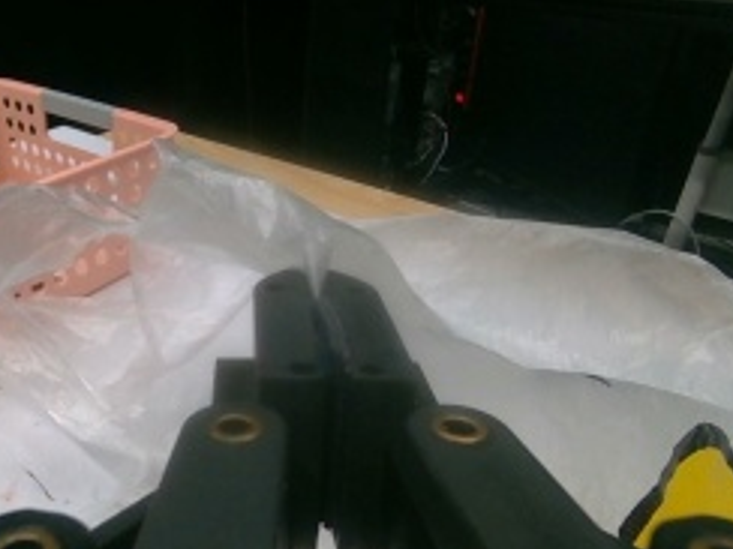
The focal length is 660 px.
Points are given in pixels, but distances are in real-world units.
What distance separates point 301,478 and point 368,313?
0.03m

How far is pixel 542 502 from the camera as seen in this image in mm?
63

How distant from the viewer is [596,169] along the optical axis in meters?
1.78

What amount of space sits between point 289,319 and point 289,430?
20 millimetres

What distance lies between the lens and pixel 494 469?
0.07 metres

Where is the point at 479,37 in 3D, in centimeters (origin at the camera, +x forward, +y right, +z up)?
(189.3, 29.7, 64.9)

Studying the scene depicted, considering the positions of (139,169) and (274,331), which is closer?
(274,331)

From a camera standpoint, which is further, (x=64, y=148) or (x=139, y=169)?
(x=64, y=148)

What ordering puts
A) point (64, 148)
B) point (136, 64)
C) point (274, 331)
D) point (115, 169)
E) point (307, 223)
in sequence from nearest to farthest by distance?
1. point (274, 331)
2. point (307, 223)
3. point (115, 169)
4. point (64, 148)
5. point (136, 64)

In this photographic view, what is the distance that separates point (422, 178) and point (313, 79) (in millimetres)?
453

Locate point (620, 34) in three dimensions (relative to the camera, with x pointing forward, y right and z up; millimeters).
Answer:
(1653, 575, 555)

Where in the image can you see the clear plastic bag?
[73,247]

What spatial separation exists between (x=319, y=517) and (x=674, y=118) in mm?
1721

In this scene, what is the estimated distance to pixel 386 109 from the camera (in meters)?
1.85

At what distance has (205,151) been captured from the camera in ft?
2.04

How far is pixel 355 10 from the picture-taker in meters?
1.75

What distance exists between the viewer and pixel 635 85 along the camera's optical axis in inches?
65.23

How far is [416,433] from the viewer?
72 millimetres
